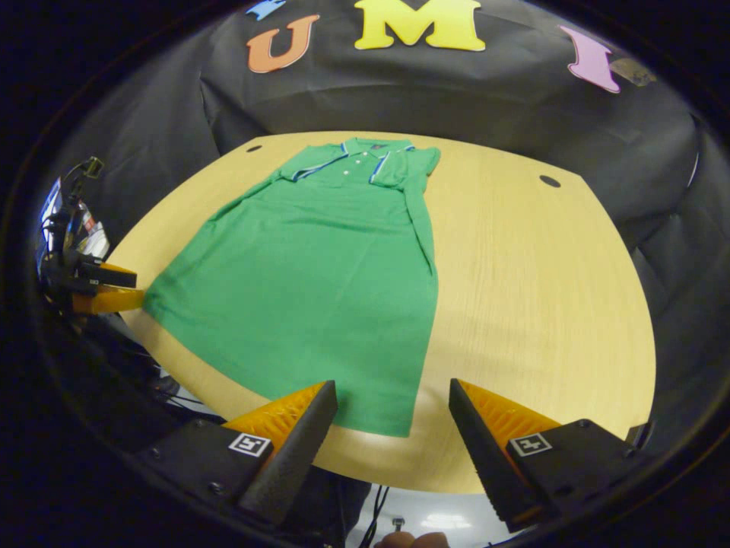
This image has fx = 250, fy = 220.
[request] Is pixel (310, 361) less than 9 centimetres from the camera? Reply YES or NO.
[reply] NO
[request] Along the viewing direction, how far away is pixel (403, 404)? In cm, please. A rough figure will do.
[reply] 17 centimetres
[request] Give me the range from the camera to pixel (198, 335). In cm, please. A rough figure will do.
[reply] 22 centimetres
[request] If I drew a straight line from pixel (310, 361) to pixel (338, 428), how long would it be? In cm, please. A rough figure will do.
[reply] 7 centimetres
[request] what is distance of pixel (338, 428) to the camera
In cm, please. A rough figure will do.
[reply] 16 centimetres
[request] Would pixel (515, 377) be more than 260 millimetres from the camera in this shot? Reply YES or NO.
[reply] NO
